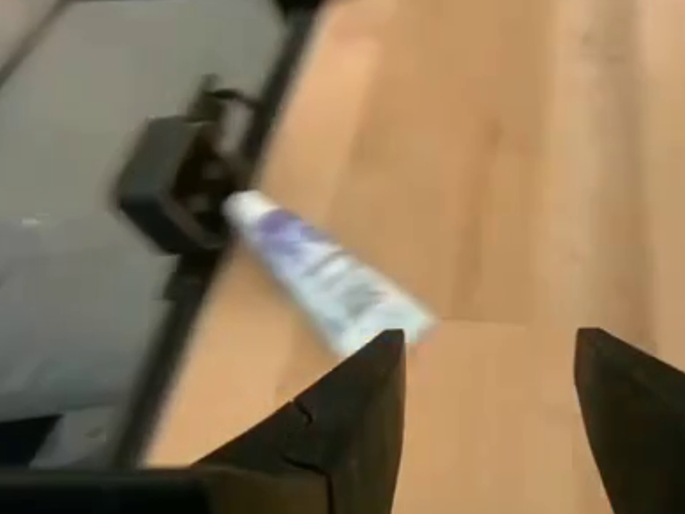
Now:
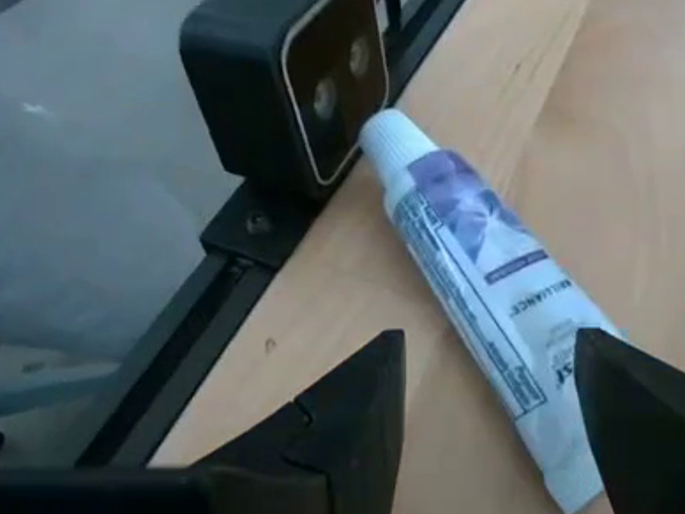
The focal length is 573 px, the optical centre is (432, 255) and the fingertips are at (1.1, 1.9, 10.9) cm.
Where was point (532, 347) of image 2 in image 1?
[337, 304]
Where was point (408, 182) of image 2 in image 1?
[258, 233]
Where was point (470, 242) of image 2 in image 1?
[299, 259]
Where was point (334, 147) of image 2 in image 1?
[215, 224]
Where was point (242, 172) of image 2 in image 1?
[171, 253]
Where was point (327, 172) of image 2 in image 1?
[217, 238]
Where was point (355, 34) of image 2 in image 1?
[207, 160]
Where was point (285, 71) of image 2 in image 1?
[173, 198]
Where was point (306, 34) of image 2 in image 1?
[179, 174]
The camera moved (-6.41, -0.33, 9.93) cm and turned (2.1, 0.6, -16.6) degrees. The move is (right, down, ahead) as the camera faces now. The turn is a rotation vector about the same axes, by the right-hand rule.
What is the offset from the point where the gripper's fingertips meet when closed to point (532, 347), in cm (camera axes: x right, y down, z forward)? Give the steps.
Match in image 1: (337, 304)
Lens distortion: small
Corrected for the turn = (337, 304) rotated by (-2.1, -0.6, 16.6) degrees = (317, 295)
Parallax in x = 317 - 532 = -215 px
Pixels from centre = 317 - 432 = -115 px
Depth = (focal length * move right - pixels from centre * move ahead) / parallax = (573 * (-6.41) - (-115) * 9.93) / (-215) = (-3672.93 - (-1141.95)) / (-215) = -2530.98 / (-215) = 11.8 cm
Right of the camera = (x - centre x) * depth / focal length = (532 - 432) * 11.8 / 573 = 2.1 cm
Down from the camera = (y - centre y) * depth / focal length = (347 - 255) * 11.8 / 573 = 1.9 cm
Offset = (right, down, depth) - fingertips = (2.1, 1.9, 11.8) - (1.1, 1.9, 10.9) = (1.0, 0.0, 0.9) cm
Between the fingers? maybe
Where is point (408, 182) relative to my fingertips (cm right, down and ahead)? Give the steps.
Match in image 1: (258, 233)
Lens distortion: small
Corrected for the turn = (258, 233) rotated by (-2.1, -0.6, 16.6) degrees = (262, 204)
Parallax in x = 262 - 408 = -146 px
Pixels from centre = 262 - 432 = -170 px
Depth = (focal length * move right - pixels from centre * move ahead) / parallax = (573 * (-6.41) - (-170) * 9.93) / (-146) = (-3672.93 - (-1688.1)) / (-146) = -1984.83 / (-146) = 13.6 cm
Right of the camera = (x - centre x) * depth / focal length = (408 - 432) * 13.6 / 573 = -0.6 cm
Down from the camera = (y - centre y) * depth / focal length = (182 - 255) * 13.6 / 573 = -1.7 cm
Offset = (right, down, depth) - fingertips = (-0.6, -1.7, 13.6) - (1.1, 1.9, 10.9) = (-1.7, -3.6, 2.7) cm
Between the fingers? no
